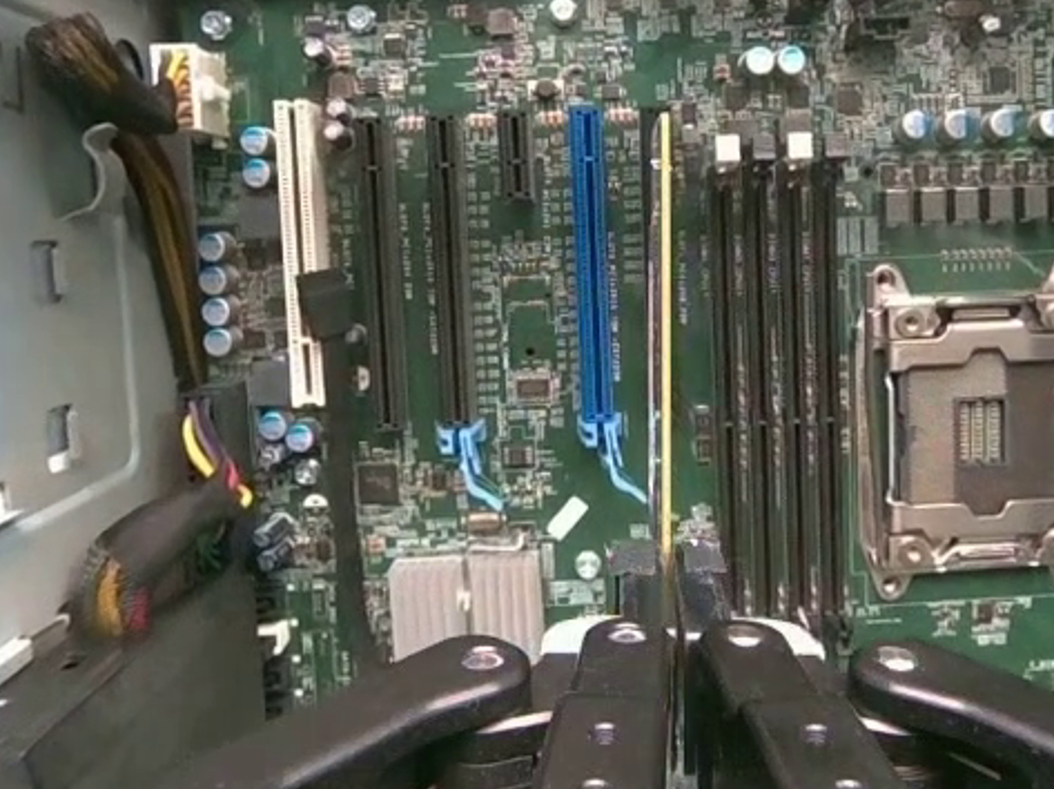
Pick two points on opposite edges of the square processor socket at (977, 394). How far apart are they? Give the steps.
Physical span ≈ 8.4 cm
Edges: (974, 296), (984, 570)
Span in pixels = √((984 − 974)² + (570 − 296)²) = 274 px
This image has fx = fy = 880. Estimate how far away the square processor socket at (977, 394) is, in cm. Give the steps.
Depth = focal length × physical span / span in pixels = 880 × 8.4 / 274 = 27.0 cm
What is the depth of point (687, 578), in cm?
13.9
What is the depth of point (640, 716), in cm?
8.8
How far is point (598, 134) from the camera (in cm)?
25.3
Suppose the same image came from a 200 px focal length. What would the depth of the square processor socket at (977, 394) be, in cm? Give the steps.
Depth = focal length × physical span / span in pixels = 200 × 8.4 / 274 = 6.1 cm
